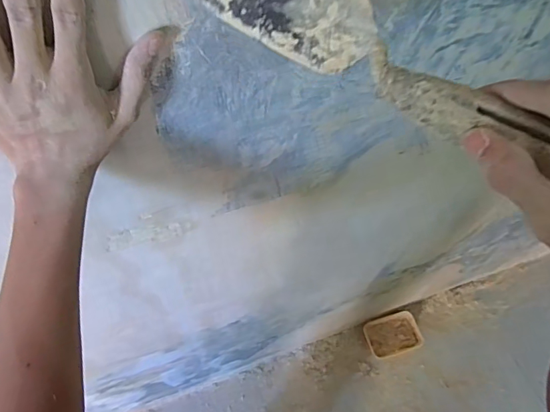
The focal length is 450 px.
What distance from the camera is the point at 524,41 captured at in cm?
47.4

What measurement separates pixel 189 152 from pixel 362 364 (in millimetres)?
1236

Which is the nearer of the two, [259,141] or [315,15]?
[315,15]

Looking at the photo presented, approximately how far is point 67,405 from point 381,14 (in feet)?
1.264

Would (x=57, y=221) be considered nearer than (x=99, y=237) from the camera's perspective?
Yes

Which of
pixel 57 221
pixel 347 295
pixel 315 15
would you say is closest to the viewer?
pixel 315 15

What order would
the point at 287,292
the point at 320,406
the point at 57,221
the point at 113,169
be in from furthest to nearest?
the point at 320,406, the point at 287,292, the point at 113,169, the point at 57,221

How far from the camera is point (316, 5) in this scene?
0.856 feet

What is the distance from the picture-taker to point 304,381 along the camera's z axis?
1424 millimetres

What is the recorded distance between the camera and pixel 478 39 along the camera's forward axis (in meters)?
0.442

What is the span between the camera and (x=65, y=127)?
0.293 m

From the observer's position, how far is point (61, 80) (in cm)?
27.1

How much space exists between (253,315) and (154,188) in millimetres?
570

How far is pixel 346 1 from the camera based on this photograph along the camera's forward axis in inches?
10.01

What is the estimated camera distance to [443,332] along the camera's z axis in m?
1.518

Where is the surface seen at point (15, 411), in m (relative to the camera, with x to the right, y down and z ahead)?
(-0.179, 0.141, 0.299)

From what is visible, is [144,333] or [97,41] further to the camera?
[144,333]

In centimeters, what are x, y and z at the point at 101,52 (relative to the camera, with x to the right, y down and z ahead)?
(-11.7, -10.4, 29.7)

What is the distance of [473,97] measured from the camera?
231mm

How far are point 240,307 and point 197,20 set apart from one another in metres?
0.679

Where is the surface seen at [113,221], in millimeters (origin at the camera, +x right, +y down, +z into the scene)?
(-171, 16, 467)

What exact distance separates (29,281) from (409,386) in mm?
1384

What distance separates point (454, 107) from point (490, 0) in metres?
0.234
